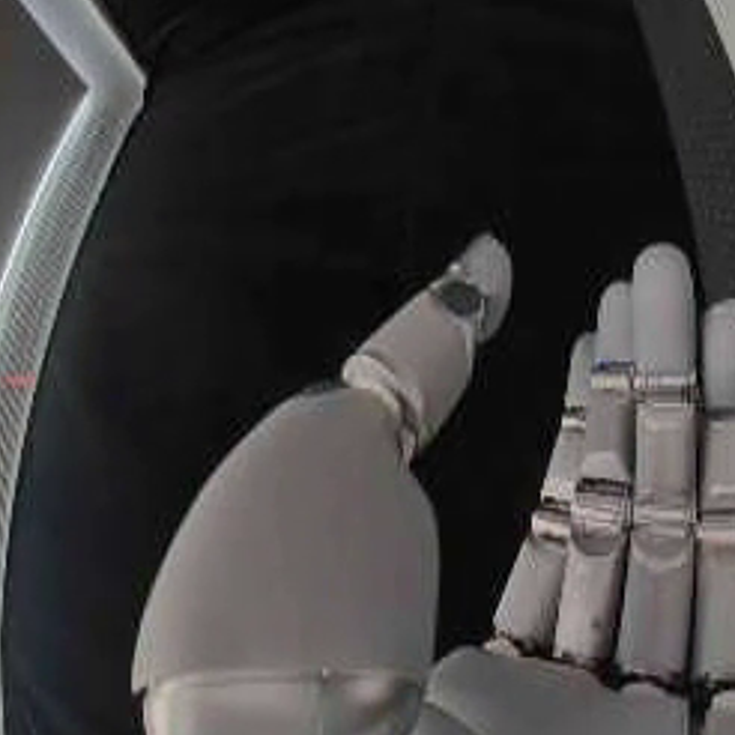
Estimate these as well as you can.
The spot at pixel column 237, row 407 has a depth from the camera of 86 centimeters.
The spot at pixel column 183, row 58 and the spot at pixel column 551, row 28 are 135 centimeters apart.
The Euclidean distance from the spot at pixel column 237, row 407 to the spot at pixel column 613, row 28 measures 113 centimeters.
